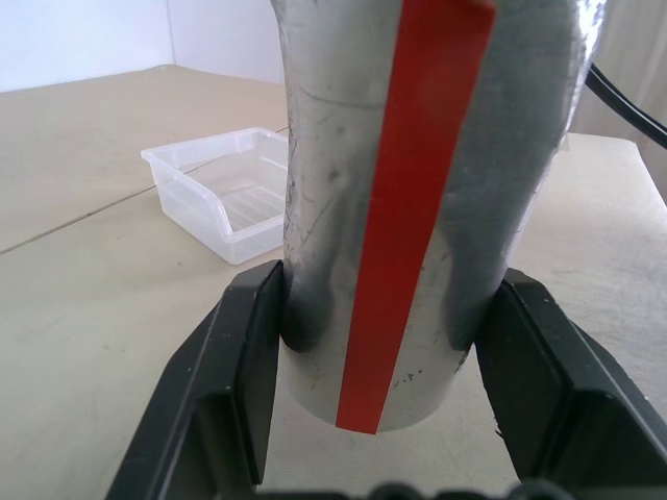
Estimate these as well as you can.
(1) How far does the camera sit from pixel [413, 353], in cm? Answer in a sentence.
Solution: Pixel [413, 353] sits 8.0cm from the camera.
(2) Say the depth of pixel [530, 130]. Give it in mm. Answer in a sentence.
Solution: The camera is separated from pixel [530, 130] by 59mm.
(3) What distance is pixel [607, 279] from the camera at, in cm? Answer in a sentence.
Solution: From where the picture was taken, pixel [607, 279] is about 24.8cm away.
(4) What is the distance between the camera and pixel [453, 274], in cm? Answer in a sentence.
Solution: From where the picture was taken, pixel [453, 274] is about 7.0cm away.
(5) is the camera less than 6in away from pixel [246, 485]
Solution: yes
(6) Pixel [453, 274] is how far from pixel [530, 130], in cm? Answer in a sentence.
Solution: The direct distance between pixel [530, 130] and pixel [453, 274] works out to 2.5cm.
